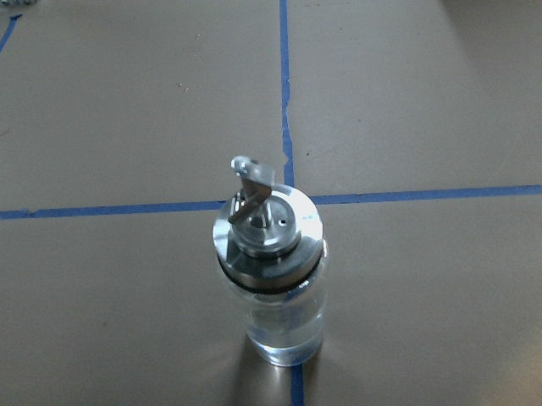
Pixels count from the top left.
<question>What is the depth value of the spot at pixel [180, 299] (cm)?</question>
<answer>roughly 33.7 cm</answer>
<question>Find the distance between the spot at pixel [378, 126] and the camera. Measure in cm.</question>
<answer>roughly 42.7 cm</answer>
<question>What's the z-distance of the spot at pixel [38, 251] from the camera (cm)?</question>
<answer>roughly 37.1 cm</answer>
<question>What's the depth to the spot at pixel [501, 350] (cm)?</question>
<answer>roughly 30.0 cm</answer>
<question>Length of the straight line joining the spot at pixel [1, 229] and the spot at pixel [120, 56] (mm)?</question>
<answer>roughly 267 mm</answer>
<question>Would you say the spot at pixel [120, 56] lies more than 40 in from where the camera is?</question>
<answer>no</answer>
